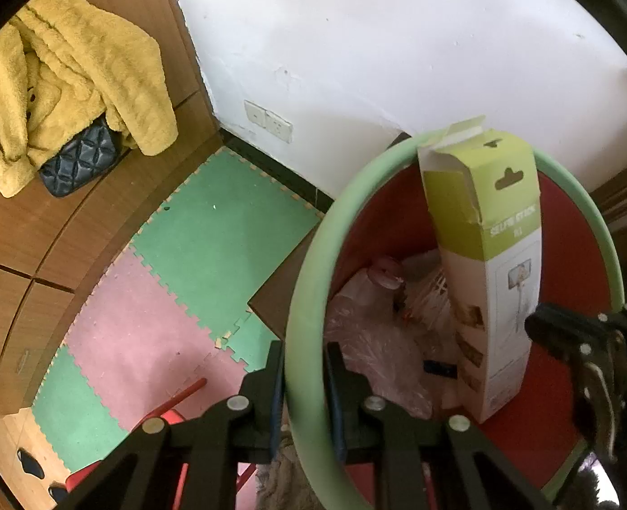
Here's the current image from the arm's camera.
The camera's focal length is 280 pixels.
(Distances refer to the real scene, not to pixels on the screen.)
<question>Any idea how far the spot at 516,277 is from the spot at 417,431? Roughly is fine.</question>
<answer>10 centimetres</answer>
<question>Between the red stick at pixel 177,399 and the tall green-and-white selfie stick box at pixel 488,259, which is at greater depth?</question>
<answer>the red stick</answer>
<question>What depth would a depth sensor at the camera report for the dark quilted bag at pixel 78,160? Roughly is fine.</question>
<answer>41 centimetres</answer>
<question>Say which is more distant from the camera: the spot at 203,283 or the spot at 534,297.</question>
<answer>the spot at 203,283</answer>
<question>What's the distance to the spot at 417,431 from the camera position? Roughly is fine.</question>
<answer>6 centimetres</answer>
<question>How much farther off is the spot at 303,142 than the spot at 425,438? Roughly is fine.</question>
<answer>62 centimetres</answer>
<question>How far does the camera sit from the spot at 500,358? Roughly is fine.</question>
<answer>14 centimetres</answer>
